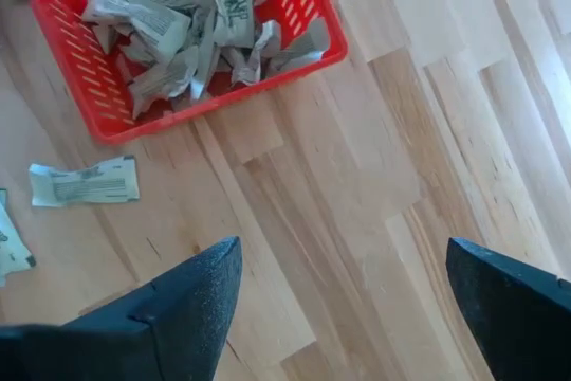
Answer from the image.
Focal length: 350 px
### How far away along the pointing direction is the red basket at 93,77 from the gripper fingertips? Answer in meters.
0.110

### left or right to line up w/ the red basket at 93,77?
left

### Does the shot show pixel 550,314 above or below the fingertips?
below

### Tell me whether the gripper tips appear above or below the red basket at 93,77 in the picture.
below

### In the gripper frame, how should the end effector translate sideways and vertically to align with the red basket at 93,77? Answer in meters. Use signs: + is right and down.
-0.139, -0.048

